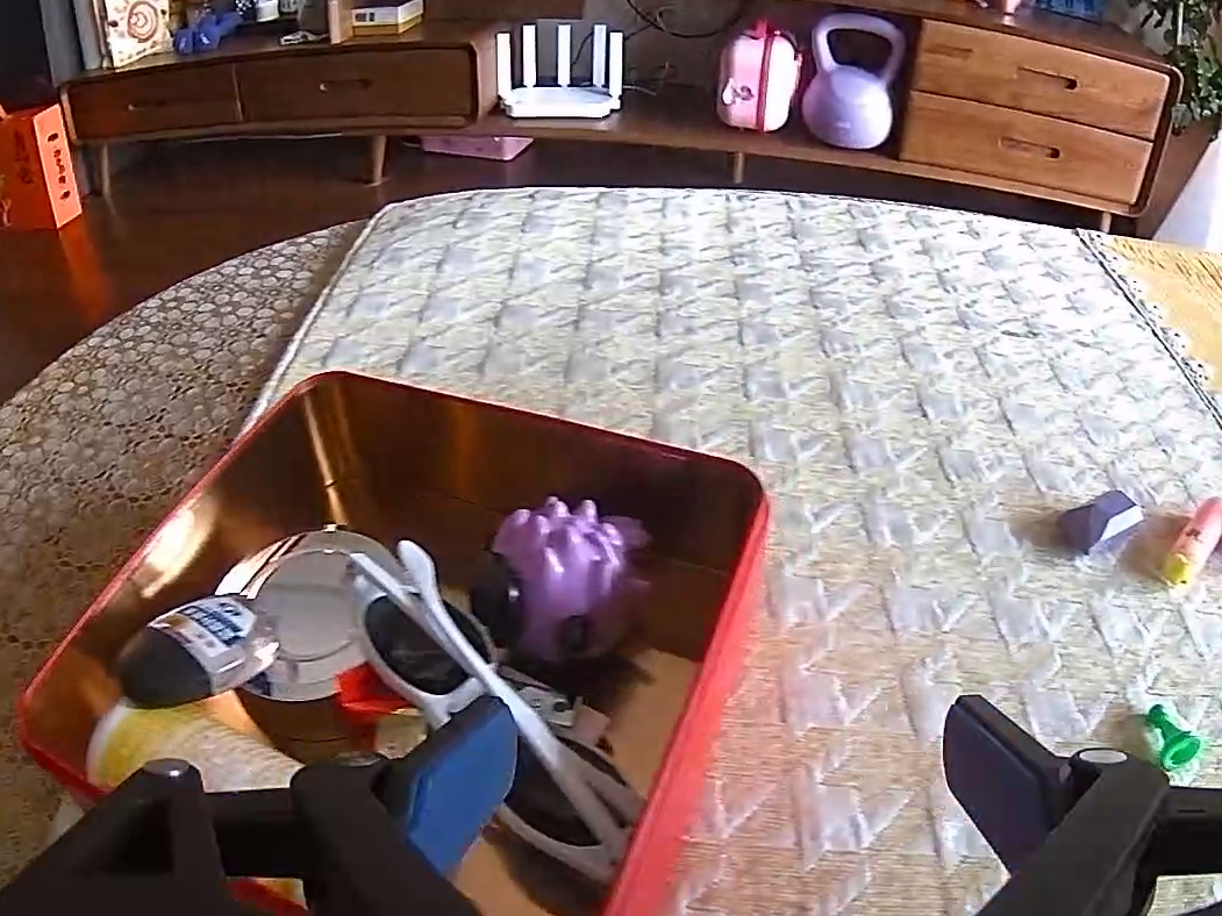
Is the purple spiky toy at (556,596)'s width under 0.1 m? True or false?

True.

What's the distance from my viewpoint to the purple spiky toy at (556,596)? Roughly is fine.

25 cm.

